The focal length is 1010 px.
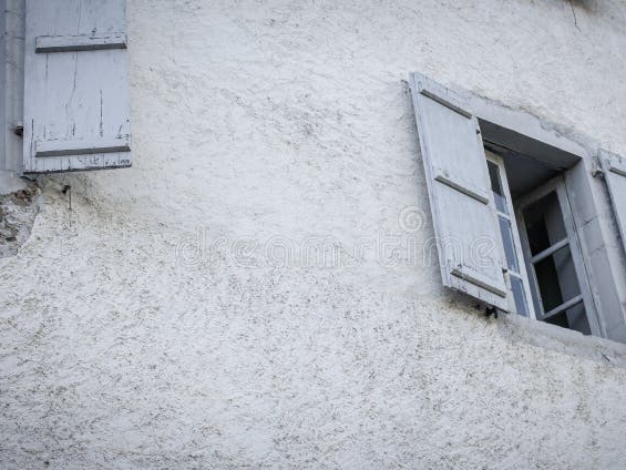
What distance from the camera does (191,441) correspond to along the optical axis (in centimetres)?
347

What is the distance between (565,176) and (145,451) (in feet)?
9.87

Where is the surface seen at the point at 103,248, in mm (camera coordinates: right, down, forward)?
(-750, 50, 3657)

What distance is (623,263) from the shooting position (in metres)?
5.08

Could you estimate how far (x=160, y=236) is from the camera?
12.5 feet

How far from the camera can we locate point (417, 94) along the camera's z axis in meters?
4.79

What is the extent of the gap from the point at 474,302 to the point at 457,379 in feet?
1.32

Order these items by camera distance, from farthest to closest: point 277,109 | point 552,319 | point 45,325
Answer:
point 552,319
point 277,109
point 45,325

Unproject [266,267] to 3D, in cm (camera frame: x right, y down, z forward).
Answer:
(-18, 13, 398)

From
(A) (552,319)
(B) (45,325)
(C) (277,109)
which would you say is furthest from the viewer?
(A) (552,319)

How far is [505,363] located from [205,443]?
4.88 feet

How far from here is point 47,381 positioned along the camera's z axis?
3.32 meters

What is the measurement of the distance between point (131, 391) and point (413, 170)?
1.81 metres

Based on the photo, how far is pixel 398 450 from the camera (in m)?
3.88

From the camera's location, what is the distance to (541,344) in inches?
178

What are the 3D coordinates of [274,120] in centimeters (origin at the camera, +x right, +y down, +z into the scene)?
(-17, -50, 440)

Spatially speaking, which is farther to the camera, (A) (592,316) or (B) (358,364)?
(A) (592,316)

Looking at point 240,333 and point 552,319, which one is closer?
point 240,333

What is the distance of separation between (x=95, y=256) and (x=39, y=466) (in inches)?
30.8

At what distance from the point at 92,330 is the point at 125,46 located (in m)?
1.13

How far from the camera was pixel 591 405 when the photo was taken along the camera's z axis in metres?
4.48

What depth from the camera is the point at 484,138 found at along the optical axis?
5242 millimetres

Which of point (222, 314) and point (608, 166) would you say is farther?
point (608, 166)
